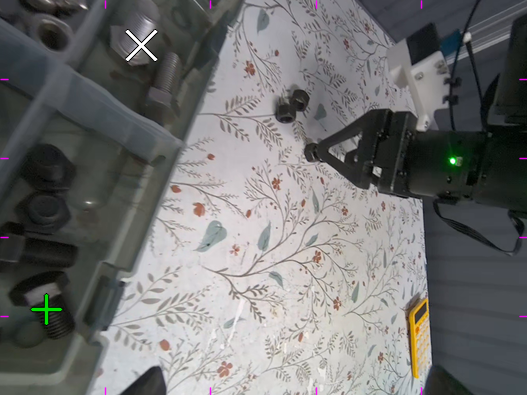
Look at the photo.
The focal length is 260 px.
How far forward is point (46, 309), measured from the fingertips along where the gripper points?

52 mm

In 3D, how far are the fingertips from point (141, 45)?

214 mm

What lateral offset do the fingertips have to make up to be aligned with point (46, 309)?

136 mm left

